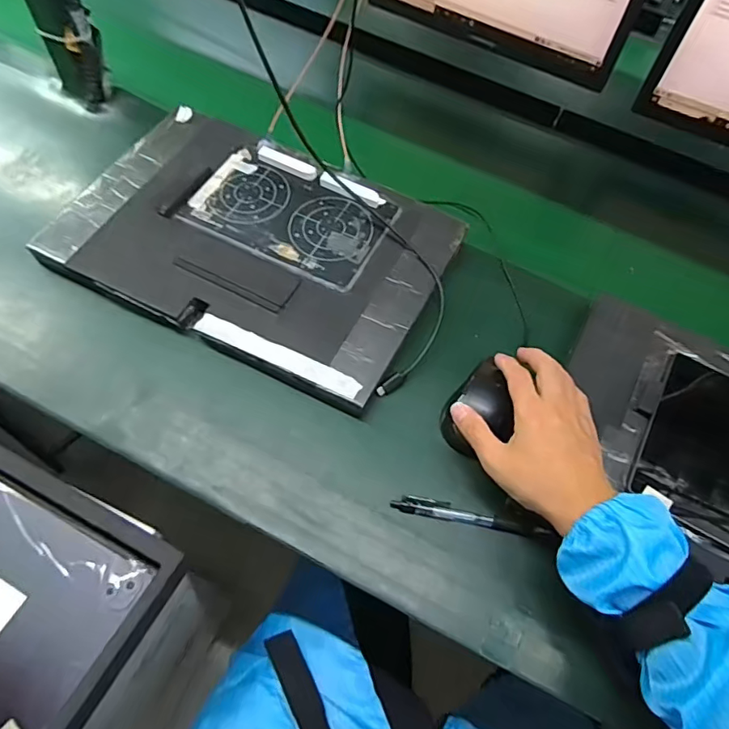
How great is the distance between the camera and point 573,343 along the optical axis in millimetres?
531

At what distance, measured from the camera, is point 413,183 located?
76.8 cm

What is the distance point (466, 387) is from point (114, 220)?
0.409 metres

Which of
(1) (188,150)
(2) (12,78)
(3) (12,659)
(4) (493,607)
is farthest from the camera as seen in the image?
(2) (12,78)

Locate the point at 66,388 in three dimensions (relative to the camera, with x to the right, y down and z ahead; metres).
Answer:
(-0.277, 0.023, 0.499)

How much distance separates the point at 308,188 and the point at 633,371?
400 mm

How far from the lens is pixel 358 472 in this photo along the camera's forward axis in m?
0.467

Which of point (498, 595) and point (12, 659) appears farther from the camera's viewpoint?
point (12, 659)

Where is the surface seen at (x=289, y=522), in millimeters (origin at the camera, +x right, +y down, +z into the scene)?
(-63, 135, 438)

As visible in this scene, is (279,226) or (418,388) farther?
(279,226)

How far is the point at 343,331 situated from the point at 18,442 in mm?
834

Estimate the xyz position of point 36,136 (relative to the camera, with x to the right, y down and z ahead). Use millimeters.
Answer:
(-397, -276, 658)

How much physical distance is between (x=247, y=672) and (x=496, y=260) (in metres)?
0.534

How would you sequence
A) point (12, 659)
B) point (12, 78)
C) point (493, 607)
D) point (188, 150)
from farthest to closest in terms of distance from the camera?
point (12, 78), point (188, 150), point (12, 659), point (493, 607)

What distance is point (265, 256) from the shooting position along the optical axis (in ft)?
1.792

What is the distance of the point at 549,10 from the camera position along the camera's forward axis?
0.654m

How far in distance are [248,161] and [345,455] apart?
0.363 meters

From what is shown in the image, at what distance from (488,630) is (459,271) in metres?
0.368

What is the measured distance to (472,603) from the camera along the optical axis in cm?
41.7

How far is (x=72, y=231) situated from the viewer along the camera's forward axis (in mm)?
552

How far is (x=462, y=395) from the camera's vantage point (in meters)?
0.486

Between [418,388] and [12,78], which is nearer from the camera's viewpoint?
[418,388]

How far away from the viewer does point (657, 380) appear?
19.09 inches
